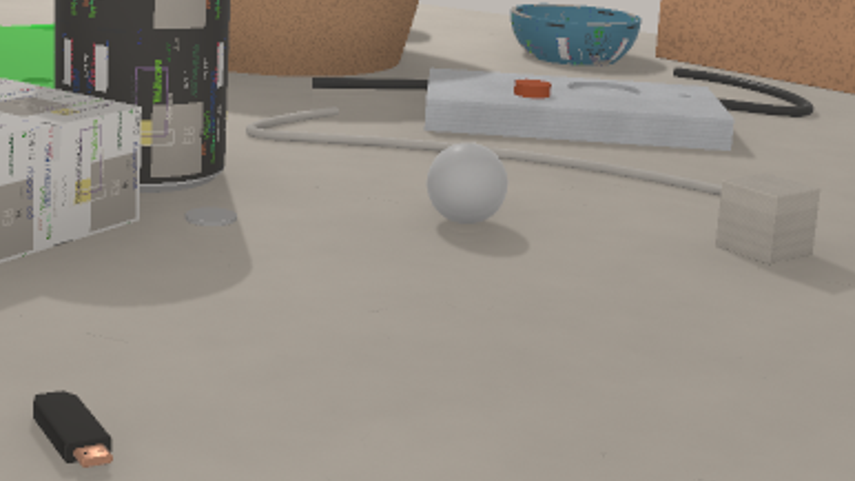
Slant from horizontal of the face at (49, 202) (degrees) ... 90°
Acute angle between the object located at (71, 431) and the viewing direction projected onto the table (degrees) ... 31°
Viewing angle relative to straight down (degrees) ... 73°
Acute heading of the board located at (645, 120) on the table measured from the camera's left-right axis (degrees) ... 1°
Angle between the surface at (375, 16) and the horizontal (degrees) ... 78°
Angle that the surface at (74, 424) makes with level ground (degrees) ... 0°
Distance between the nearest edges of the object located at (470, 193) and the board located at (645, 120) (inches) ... 6.0 inches
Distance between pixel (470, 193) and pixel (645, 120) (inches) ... 8.1 inches
